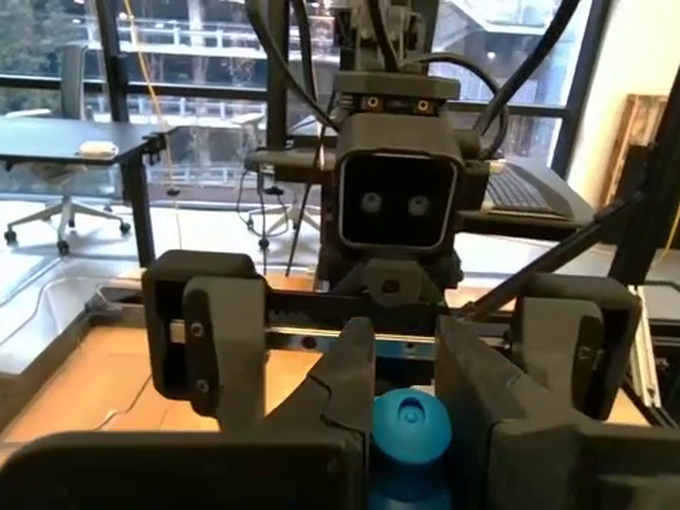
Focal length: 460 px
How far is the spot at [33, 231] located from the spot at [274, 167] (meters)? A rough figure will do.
About 2.69 m apart.
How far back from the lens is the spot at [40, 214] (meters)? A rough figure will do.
2.95 m or so.
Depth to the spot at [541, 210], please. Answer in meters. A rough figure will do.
The spot at [541, 210] sits about 1.02 m away.
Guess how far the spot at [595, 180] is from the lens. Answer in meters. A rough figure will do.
Depth: 3.60 m.
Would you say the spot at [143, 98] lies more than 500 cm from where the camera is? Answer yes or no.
no
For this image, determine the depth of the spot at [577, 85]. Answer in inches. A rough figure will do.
Approximately 134 in.
